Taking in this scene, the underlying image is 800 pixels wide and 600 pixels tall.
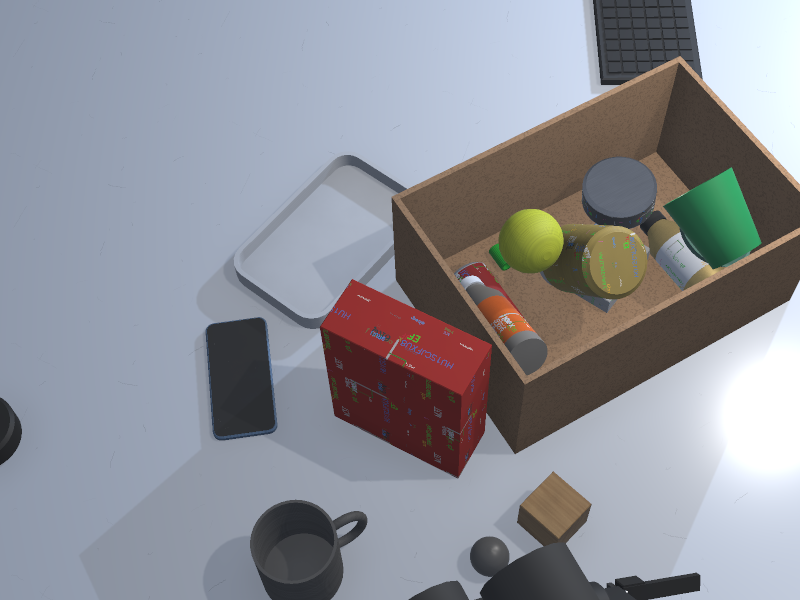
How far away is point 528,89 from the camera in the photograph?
1.593m

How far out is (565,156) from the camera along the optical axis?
1.420m

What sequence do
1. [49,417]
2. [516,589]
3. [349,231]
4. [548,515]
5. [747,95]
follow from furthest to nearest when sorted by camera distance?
[747,95]
[349,231]
[49,417]
[548,515]
[516,589]

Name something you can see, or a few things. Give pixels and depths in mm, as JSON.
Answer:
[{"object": "ball", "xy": [489, 556], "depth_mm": 1234}, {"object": "mug", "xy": [301, 550], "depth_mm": 1279}]

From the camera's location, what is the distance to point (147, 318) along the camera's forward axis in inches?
56.35

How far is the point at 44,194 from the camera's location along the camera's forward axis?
1.526 m

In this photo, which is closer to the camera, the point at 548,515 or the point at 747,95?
the point at 548,515

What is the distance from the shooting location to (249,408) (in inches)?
53.53

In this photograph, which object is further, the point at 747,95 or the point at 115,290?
the point at 747,95

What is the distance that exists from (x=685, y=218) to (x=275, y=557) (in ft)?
1.839

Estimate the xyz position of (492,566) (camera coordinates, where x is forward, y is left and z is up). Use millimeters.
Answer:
(1235, -93, -269)

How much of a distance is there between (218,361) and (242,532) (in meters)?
0.205

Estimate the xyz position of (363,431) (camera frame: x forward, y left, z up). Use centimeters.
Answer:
(135.1, 4.0, -14.5)

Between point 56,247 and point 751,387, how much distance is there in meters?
0.835

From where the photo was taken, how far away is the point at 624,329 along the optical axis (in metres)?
1.215

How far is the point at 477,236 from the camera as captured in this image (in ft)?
4.783

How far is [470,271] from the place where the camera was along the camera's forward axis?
1.387 meters

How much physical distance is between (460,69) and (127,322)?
21.63 inches
